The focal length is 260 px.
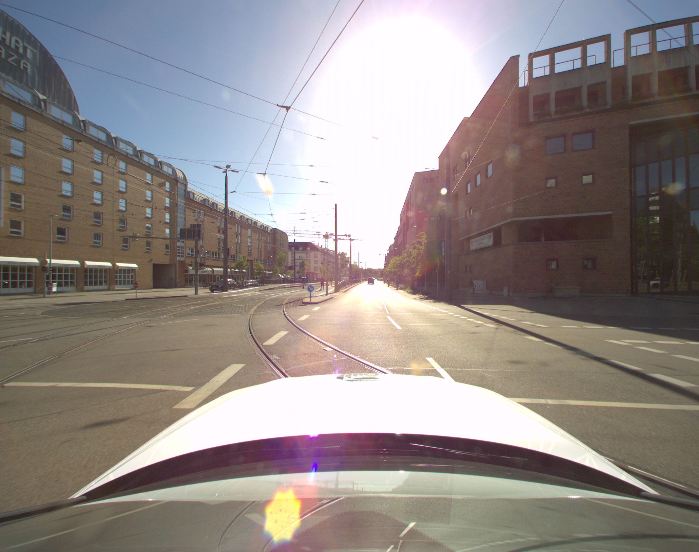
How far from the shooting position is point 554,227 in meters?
24.8

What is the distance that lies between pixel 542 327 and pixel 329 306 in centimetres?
1046

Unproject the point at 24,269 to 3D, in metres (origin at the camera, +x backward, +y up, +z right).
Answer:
(-27.90, 0.47, -35.20)

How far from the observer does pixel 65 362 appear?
16.8 ft

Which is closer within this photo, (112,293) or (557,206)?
(557,206)

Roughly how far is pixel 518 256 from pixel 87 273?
53.2 m

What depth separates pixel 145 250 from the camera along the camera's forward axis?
138 ft

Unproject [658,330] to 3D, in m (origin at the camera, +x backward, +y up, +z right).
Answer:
(-8.12, -1.72, 9.45)

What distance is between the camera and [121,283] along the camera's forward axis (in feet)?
126

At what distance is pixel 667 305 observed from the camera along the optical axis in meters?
14.8

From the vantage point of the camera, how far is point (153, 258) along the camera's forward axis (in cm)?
4354

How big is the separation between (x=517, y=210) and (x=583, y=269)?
6633 mm

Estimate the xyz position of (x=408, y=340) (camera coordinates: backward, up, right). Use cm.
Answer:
(-666, -167, 137)

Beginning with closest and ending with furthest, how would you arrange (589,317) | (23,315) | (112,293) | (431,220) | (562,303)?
(589,317), (23,315), (562,303), (112,293), (431,220)

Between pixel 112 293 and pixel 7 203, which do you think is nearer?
pixel 7 203

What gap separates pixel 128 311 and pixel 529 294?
90.8 feet

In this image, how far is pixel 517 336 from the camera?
285 inches

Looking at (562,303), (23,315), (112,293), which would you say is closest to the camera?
(23,315)

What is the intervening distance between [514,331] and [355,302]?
11511 millimetres

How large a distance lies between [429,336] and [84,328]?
1134 centimetres

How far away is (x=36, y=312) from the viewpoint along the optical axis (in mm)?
14140

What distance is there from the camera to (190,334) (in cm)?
754

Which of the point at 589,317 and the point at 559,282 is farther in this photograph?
the point at 559,282
